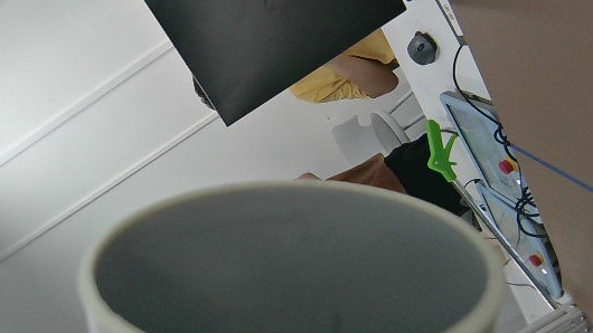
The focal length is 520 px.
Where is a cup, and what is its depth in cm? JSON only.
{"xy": [295, 302], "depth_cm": 14.9}
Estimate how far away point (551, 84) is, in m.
0.592
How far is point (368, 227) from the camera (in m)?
0.142
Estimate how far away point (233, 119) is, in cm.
77.3
